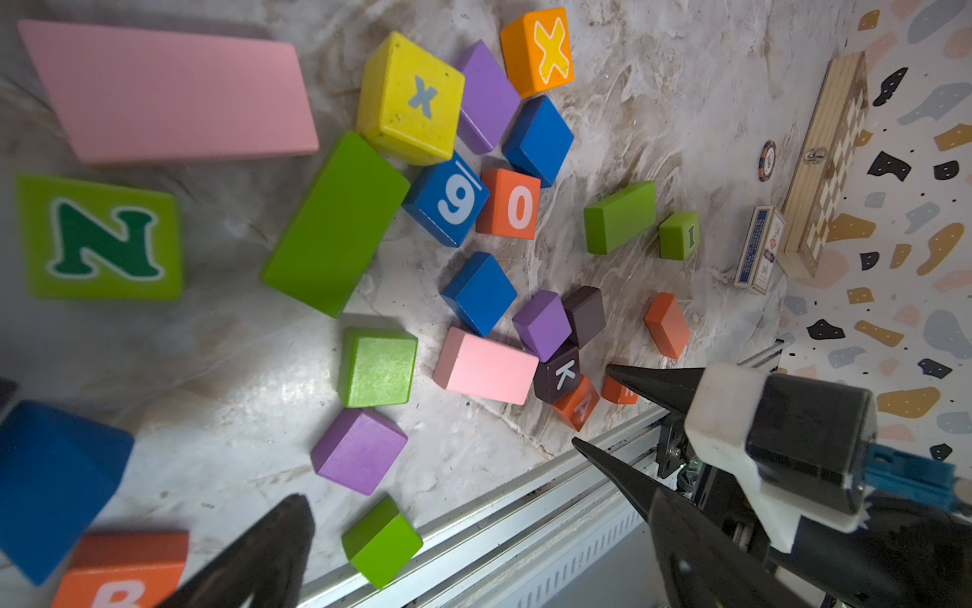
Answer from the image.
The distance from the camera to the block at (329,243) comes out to 0.127 metres.
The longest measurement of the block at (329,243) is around 0.059 metres.
